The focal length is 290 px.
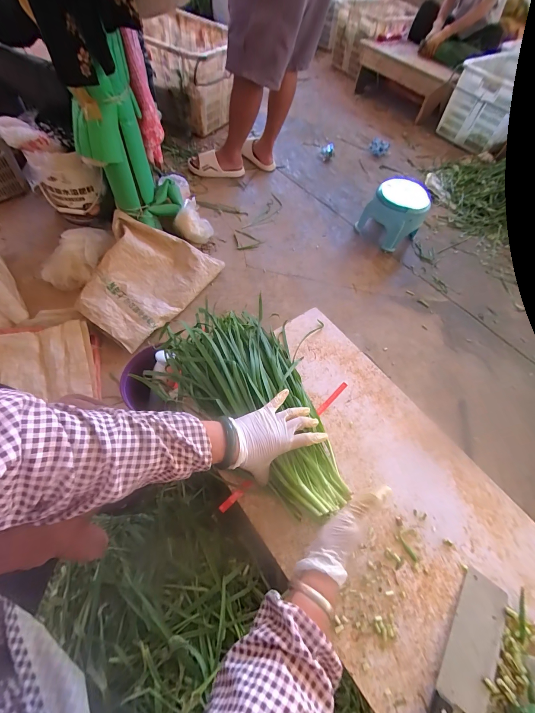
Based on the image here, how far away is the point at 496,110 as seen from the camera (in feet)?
6.332

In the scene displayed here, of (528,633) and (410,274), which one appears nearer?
(528,633)

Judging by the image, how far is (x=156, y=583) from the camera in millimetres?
466

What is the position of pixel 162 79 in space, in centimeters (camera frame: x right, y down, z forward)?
(-51.9, -137.2, 146.1)

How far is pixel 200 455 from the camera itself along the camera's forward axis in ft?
1.209

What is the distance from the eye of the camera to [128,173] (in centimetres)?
96.9

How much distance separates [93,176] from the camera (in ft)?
3.378

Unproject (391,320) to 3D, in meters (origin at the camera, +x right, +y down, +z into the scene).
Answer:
(0.498, -0.143, 1.186)

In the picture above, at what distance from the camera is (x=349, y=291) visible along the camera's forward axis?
124.9 centimetres

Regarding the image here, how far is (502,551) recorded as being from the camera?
504 mm

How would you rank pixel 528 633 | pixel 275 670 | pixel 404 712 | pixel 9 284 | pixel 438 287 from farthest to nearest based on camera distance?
pixel 438 287 > pixel 9 284 > pixel 528 633 > pixel 404 712 > pixel 275 670

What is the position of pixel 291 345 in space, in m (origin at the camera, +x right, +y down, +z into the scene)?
(0.055, -0.024, 0.674)

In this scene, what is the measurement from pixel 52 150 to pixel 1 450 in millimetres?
1090

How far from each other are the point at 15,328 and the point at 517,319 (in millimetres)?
1858

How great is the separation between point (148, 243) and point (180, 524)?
36.15 inches

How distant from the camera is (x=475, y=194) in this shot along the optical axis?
1679 millimetres

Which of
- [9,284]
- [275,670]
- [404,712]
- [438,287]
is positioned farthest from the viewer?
[438,287]

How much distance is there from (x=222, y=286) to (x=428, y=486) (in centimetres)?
94.7

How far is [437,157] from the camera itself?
202.0cm

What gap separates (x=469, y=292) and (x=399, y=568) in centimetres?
124.7

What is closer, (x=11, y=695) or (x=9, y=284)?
(x=11, y=695)

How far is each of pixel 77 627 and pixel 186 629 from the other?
17.6 cm

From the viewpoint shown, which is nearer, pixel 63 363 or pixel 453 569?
pixel 453 569
